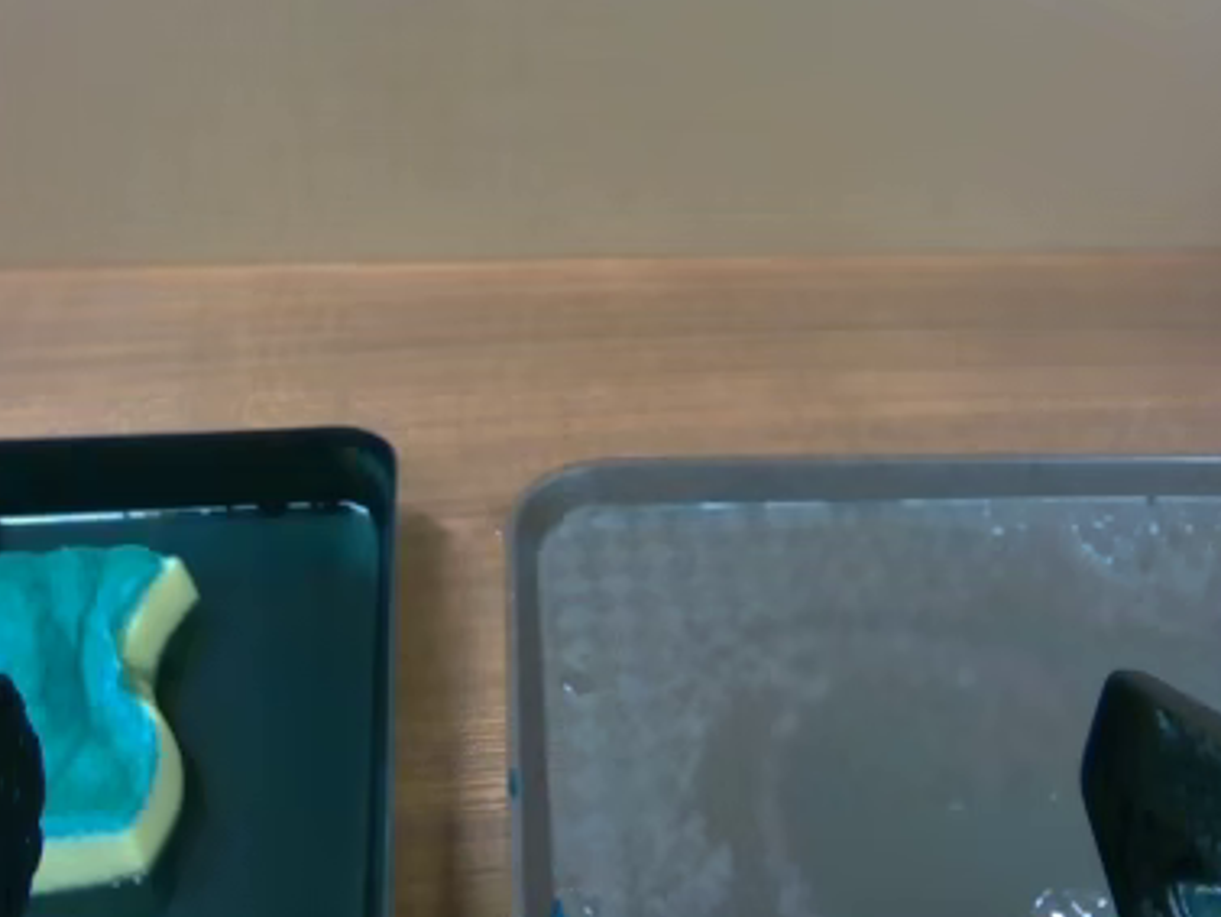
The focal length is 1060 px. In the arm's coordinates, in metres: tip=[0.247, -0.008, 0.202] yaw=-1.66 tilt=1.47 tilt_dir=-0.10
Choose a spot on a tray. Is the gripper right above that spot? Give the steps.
Tray: at (827, 633)
Spot straight below the gripper: below the image
Error right in the image ~ 0.106 m
Error up in the image ~ 0.217 m
Image right, in the arm's axes = (cos(yaw), sin(yaw)) = (cos(-1.66), sin(-1.66)) = (-0.089, -0.996)
Image up, in the arm's axes = (-sin(yaw), cos(yaw)) = (0.996, -0.089)
Move = error right * image right + error up * image up = 0.106 * (-0.089, -0.996) + 0.217 * (0.996, -0.089) = (0.207, -0.125) m
Goal = tip + move = (0.247, -0.008) + (0.207, -0.125) = (0.454, -0.133) m
Distance to move = sqrt(0.207**2 + (-0.125)**2) = 0.242 m
Lined up (within 0.02 m)? 0.242 >= 0.02, so no
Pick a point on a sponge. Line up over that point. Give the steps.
Sponge: at (69, 614)
Spot straight below the gripper: below the image
Error right in the image ~ -0.157 m
Error up in the image ~ 0.188 m
Image right, in the arm's axes = (cos(yaw), sin(yaw)) = (cos(-1.66), sin(-1.66)) = (-0.089, -0.996)
Image up, in the arm's axes = (-sin(yaw), cos(yaw)) = (0.996, -0.089)
Move = error right * image right + error up * image up = -0.157 * (-0.089, -0.996) + 0.188 * (0.996, -0.089) = (0.201, 0.140) m
Goal = tip + move = (0.247, -0.008) + (0.201, 0.140) = (0.448, 0.132) m
Distance to move = sqrt(0.201**2 + 0.140**2) = 0.245 m
Lined up to begin with (within 0.02 m)? 0.245 >= 0.02, so no
